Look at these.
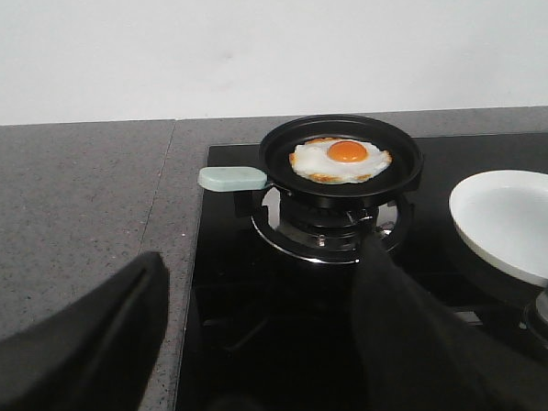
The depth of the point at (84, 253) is 47.9 cm.
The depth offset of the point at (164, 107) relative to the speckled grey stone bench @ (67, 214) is 19.0 cm.
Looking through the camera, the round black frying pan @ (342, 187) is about 42.5 cm away.
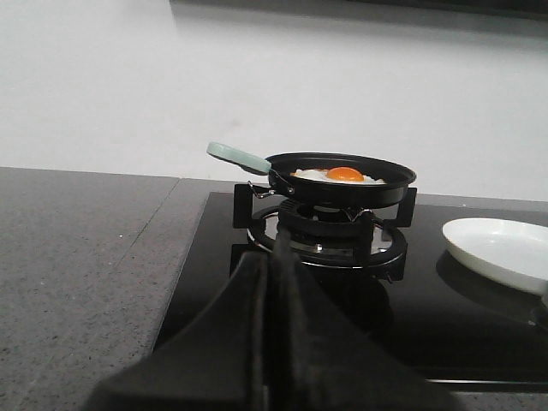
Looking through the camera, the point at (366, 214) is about 40.9 cm away.
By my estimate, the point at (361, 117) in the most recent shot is 73.4 cm from the camera.
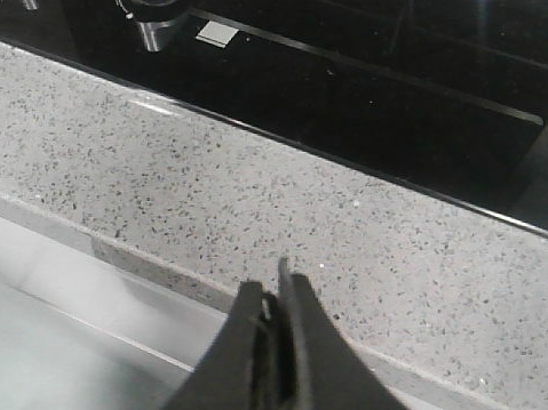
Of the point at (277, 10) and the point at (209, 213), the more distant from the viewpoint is the point at (277, 10).
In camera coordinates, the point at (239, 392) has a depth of 7.4 cm.
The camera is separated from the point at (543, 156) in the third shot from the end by 61.9 cm.
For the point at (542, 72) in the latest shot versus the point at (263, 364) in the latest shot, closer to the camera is the point at (263, 364) in the latest shot.
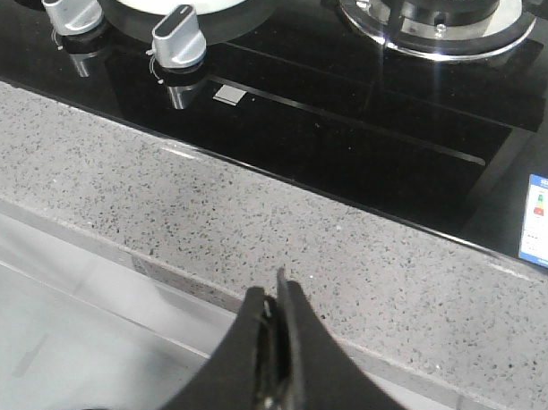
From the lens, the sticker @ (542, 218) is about 28.4 cm away.
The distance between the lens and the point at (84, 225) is 28.3 cm.
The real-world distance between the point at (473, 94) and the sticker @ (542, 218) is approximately 10.8 cm.
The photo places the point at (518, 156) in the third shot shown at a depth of 29.4 cm.
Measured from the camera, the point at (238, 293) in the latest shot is 26.3 cm away.
